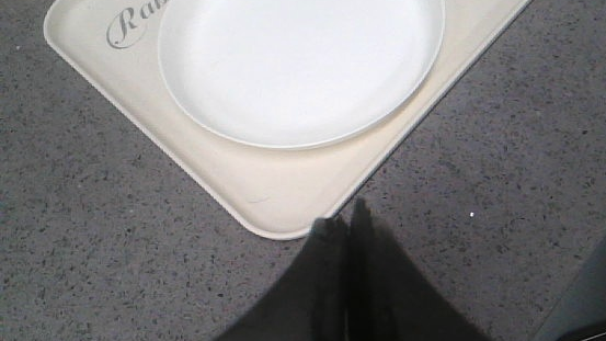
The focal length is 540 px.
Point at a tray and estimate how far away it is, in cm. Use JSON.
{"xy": [101, 24], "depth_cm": 39.0}
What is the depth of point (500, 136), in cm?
31.2
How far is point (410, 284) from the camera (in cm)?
8.5
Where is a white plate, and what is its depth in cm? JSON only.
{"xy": [303, 32], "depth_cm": 36.2}
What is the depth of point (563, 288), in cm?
26.9
